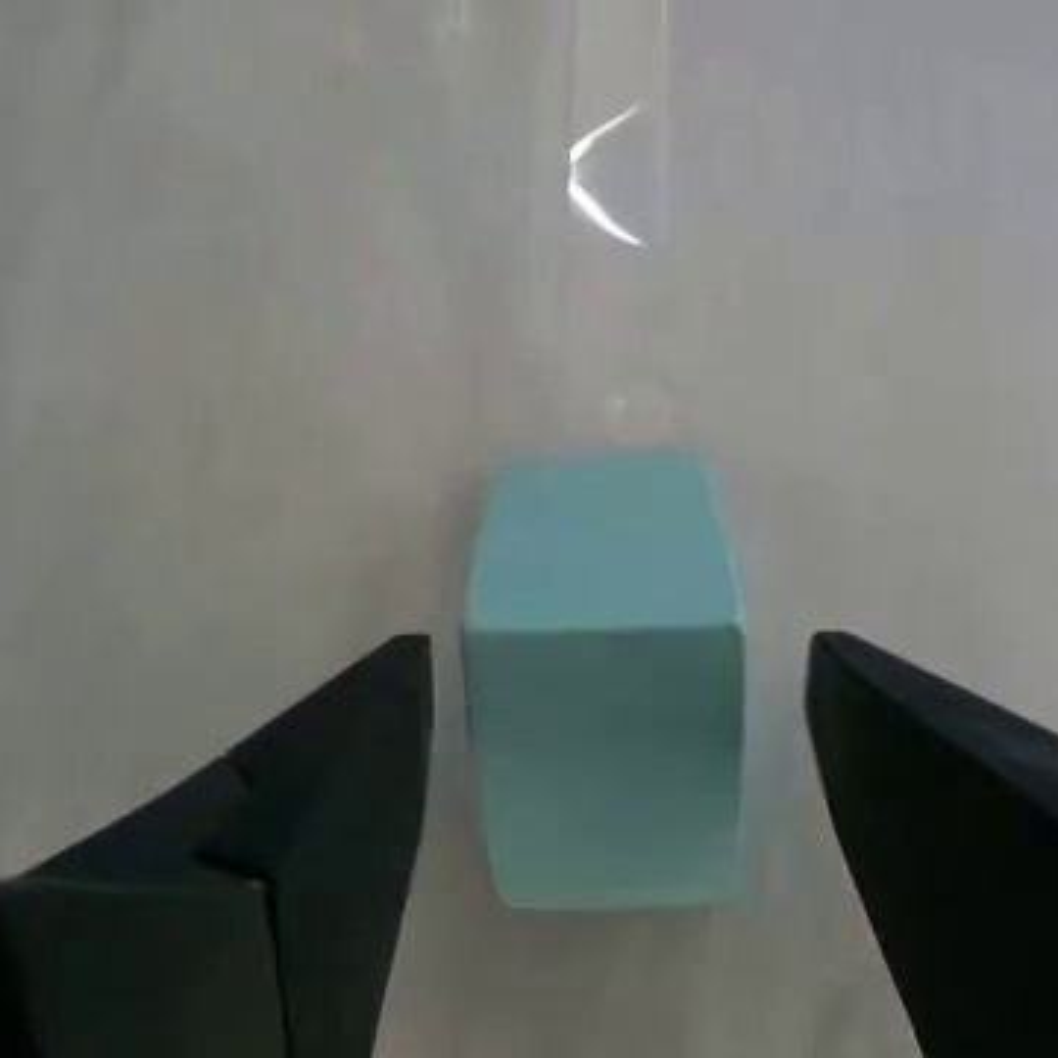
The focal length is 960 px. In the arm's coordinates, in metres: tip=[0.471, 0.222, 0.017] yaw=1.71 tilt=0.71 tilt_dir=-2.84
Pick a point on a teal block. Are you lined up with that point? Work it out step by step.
Teal block: at (606, 674)
Spot straight below the gripper: (644, 683)
Offset right in the image ≈ -0.004 m
Offset up in the image ≈ 0.000 m
Image right, in the arm's axes = (cos(yaw), sin(yaw)) = (cos(1.71), sin(1.71)) = (-0.139, 0.990)
Image up, in the arm's axes = (-sin(yaw), cos(yaw)) = (-0.990, -0.139)
Move = offset right · image right + offset up · image up = -0.004 · (-0.139, 0.990) + 0.000 · (-0.990, -0.139) = (0.001, -0.004) m
New position = tip + move = (0.471, 0.222) + (0.001, -0.004) = (0.472, 0.218) m
Length of the move = √(0.001² + (-0.004)²) = 0.004 m
Lined up (within 0.02 m)? 0.004 < 0.02, so yes
